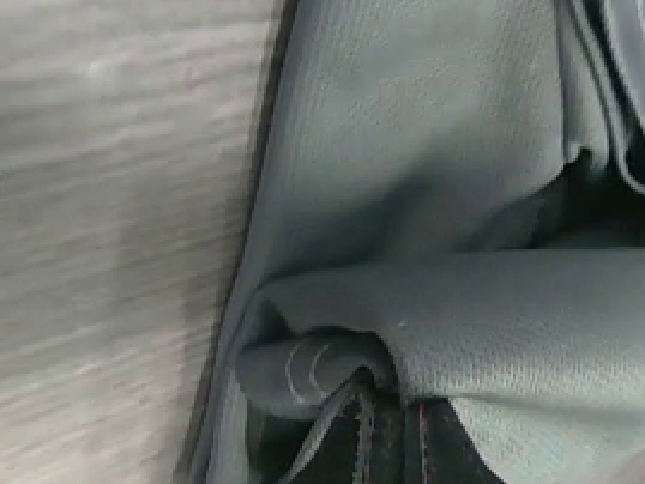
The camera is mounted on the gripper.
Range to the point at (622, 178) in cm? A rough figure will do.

approx. 22 centimetres

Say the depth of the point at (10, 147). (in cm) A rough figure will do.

approx. 12 centimetres

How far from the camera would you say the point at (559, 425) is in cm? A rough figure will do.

approx. 17 centimetres

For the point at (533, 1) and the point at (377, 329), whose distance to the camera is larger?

the point at (533, 1)

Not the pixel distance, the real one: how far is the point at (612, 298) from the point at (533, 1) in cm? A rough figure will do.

approx. 6 centimetres

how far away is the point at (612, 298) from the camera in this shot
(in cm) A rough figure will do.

approx. 17 centimetres

